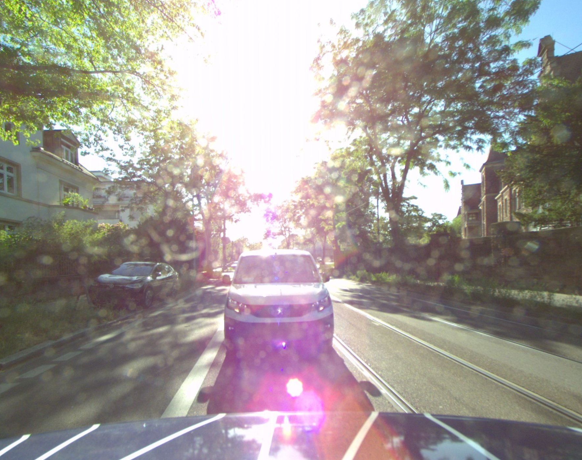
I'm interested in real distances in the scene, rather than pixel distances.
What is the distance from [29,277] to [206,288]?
9.60m

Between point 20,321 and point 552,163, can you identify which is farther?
point 552,163

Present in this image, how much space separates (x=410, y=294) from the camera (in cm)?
1350

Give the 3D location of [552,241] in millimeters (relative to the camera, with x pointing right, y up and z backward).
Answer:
(9289, -483, -11192)

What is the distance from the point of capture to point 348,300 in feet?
38.4

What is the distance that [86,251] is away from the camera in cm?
1415

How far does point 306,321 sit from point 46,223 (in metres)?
20.5

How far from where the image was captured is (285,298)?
15.0ft

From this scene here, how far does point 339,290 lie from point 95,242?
590 inches

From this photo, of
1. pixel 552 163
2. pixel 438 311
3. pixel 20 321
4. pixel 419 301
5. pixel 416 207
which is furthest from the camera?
pixel 416 207

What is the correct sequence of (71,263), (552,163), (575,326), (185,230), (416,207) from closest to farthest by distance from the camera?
(575,326), (71,263), (552,163), (185,230), (416,207)

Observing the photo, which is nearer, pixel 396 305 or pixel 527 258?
pixel 396 305

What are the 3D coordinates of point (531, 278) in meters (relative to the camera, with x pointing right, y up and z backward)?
(9.18, -1.91, -11.81)

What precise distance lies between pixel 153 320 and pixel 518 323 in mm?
9848

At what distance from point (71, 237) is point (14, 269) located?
8496 mm

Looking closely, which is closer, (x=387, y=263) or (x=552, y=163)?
(x=552, y=163)

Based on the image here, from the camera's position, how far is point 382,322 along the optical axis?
25.4ft

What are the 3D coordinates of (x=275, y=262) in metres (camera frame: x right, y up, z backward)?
(-0.33, -0.65, -5.82)

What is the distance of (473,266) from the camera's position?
15.0 m

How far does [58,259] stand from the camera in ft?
42.2

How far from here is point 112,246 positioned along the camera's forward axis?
2069 cm

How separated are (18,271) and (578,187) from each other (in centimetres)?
2207

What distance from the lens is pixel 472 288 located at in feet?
32.3
